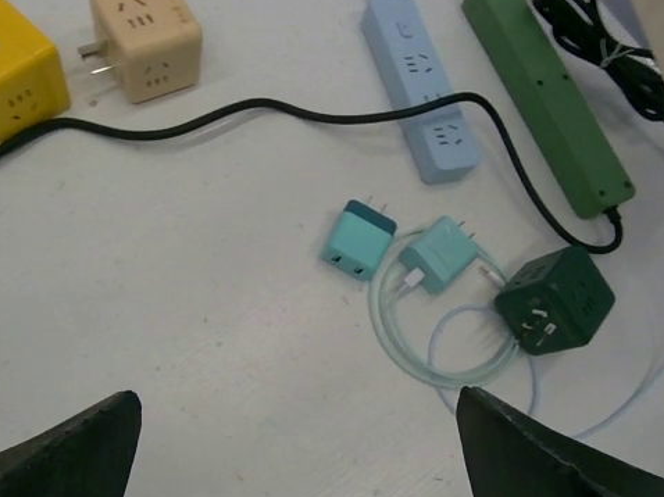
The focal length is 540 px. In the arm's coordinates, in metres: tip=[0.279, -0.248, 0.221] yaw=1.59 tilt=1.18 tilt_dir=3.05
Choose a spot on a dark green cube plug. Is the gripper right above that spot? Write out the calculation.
Dark green cube plug: pixel (557, 301)
Where the gripper would land: (228, 449)
Error right in the image: about 0.210 m
Error up in the image: about 0.096 m
Image right, in the arm's axes = (cos(yaw), sin(yaw)) = (cos(1.59), sin(1.59)) = (-0.019, 1.000)
Image up, in the arm's axes = (-sin(yaw), cos(yaw)) = (-1.000, -0.019)
Move = error right * image right + error up * image up = 0.210 * (-0.019, 1.000) + 0.096 * (-1.000, -0.019) = (-0.100, 0.208) m
Target = tip + move = (0.279, -0.248) + (-0.100, 0.208) = (0.179, -0.040) m
Distance to move = sqrt((-0.100)^2 + 0.208^2) = 0.231 m
Lined up (within 0.02 m)? 0.231 >= 0.02, so no
